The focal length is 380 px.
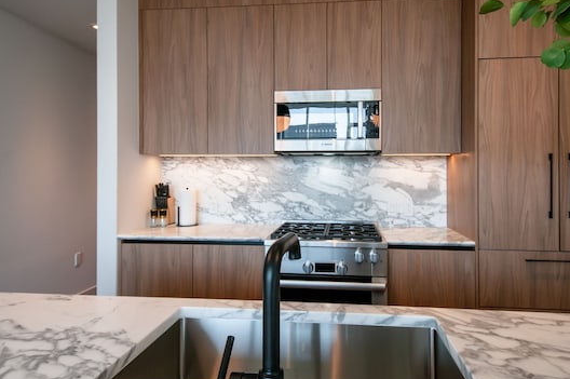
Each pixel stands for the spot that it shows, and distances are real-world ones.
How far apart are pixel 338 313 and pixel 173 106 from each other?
2150 millimetres

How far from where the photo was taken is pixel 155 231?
2593mm

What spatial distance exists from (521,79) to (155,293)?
8.10 ft

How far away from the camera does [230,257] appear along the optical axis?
2.34 metres

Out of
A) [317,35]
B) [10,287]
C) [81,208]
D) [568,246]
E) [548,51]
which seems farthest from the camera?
[81,208]

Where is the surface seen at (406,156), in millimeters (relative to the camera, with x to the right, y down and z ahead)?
(888, -244, 2759)

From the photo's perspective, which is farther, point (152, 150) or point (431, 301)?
point (152, 150)

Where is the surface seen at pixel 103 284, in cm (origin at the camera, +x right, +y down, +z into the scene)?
(-114, 59, 245)

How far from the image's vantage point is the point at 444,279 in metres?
2.13

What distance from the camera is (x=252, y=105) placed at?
2632 mm

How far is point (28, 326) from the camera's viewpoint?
933 mm

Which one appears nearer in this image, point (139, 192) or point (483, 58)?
point (483, 58)

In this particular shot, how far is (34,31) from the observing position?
337 cm

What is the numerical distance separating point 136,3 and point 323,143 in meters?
1.63

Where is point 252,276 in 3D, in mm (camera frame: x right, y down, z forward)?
(-195, 525, 2310)

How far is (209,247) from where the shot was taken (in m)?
2.36

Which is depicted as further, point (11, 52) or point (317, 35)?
point (11, 52)

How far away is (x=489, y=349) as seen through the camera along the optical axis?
2.56 feet

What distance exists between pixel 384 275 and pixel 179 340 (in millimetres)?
1373

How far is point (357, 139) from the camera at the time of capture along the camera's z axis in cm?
250

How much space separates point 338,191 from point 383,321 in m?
1.91

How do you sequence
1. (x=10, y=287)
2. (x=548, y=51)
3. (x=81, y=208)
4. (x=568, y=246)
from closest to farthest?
(x=548, y=51), (x=568, y=246), (x=10, y=287), (x=81, y=208)

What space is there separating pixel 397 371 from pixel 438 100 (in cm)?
191
